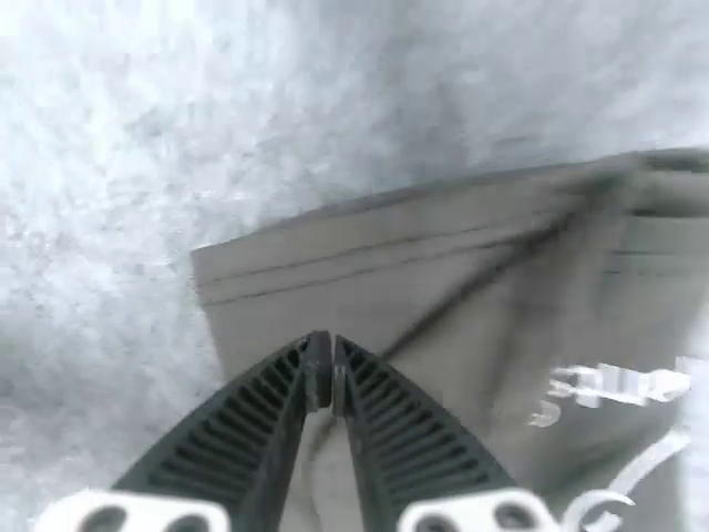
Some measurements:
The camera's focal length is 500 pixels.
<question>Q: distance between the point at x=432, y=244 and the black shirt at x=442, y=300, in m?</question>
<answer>0.019 metres</answer>
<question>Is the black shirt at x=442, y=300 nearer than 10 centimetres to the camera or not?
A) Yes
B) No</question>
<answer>B</answer>
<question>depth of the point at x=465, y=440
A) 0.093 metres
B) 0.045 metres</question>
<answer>A</answer>
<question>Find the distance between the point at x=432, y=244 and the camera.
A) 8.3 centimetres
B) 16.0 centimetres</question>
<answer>B</answer>
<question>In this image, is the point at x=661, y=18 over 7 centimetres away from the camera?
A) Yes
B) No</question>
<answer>A</answer>
